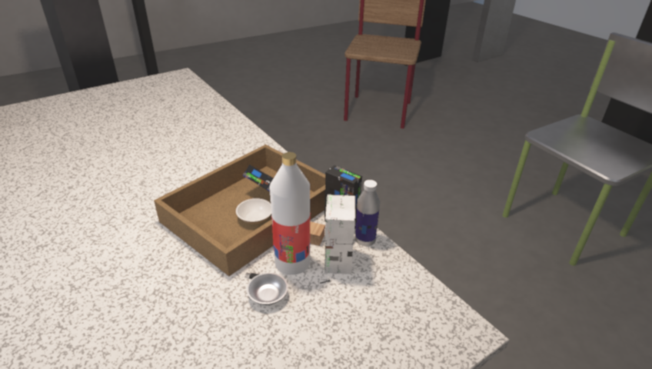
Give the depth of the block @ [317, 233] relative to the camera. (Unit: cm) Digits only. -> 118.8
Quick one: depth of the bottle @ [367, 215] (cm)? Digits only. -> 114.5
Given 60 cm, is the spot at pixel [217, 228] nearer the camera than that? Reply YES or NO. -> NO
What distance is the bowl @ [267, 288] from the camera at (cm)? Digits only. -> 107.5
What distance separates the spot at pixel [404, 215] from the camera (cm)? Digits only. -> 229.2
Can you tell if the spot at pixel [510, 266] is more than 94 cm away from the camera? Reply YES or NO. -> YES
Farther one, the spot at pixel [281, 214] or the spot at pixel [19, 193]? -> spot at pixel [19, 193]
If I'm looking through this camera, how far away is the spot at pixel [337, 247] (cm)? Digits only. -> 107.4
